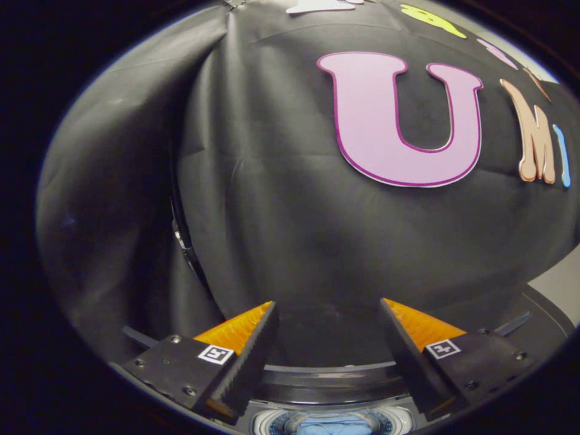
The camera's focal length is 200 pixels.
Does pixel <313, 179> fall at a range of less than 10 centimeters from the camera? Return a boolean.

false

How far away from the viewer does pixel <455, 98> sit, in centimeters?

15.7 centimeters

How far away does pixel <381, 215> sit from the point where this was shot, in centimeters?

23.8 centimeters

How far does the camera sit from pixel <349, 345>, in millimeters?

298 millimeters

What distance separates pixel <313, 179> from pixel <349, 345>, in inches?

14.1 inches

